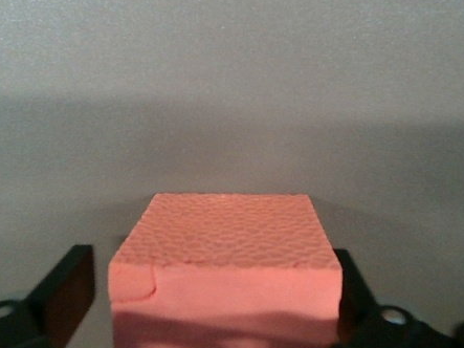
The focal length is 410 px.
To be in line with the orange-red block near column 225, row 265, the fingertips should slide 8 mm to the right.
